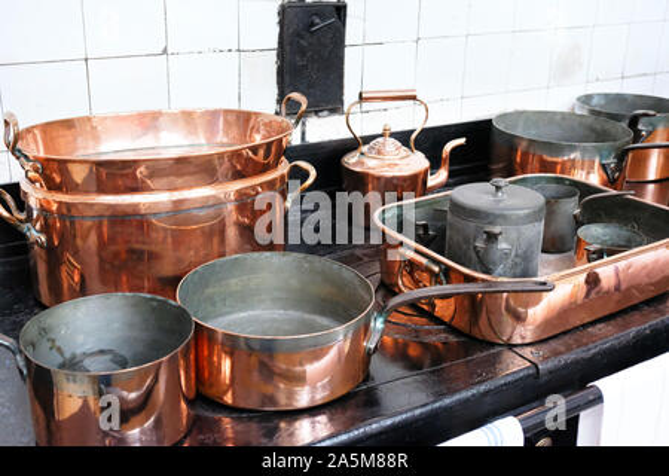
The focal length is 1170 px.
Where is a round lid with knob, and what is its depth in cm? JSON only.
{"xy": [497, 203], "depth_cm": 185.3}
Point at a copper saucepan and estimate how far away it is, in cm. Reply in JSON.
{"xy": [293, 327], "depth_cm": 183.7}
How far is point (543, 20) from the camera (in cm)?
269.8
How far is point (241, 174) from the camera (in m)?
1.858
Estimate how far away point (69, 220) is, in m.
1.787
